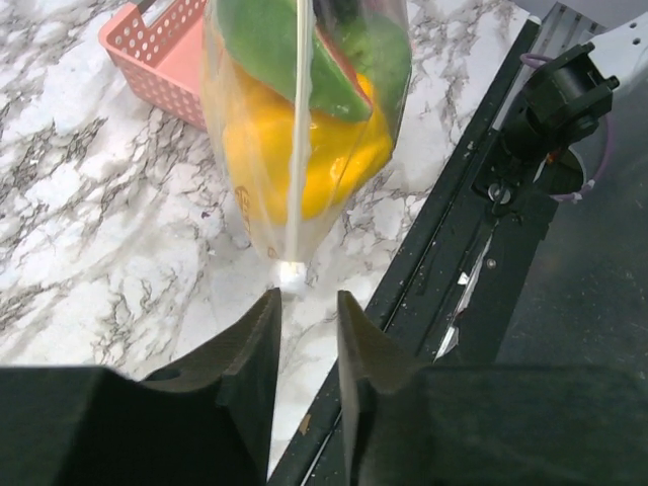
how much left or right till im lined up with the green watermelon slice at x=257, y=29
0.8 inches to the left or so.
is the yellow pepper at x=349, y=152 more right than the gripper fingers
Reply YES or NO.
YES
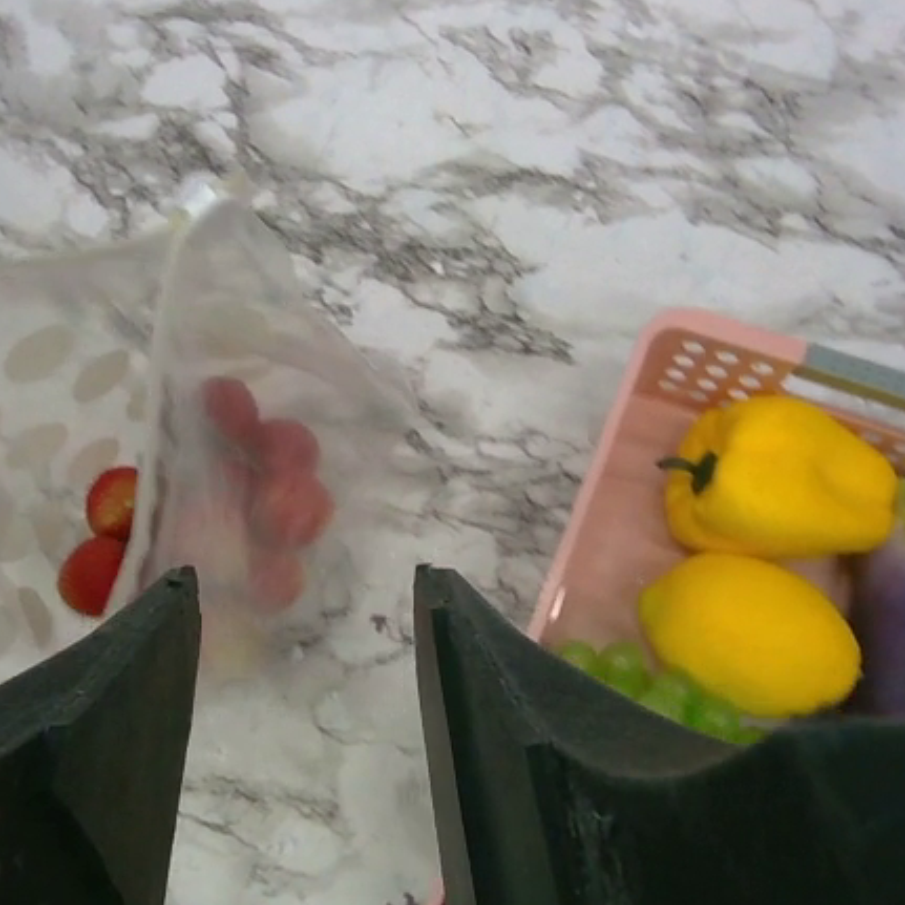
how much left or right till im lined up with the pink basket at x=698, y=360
6.5 inches to the right or so.
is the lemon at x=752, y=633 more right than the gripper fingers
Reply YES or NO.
YES
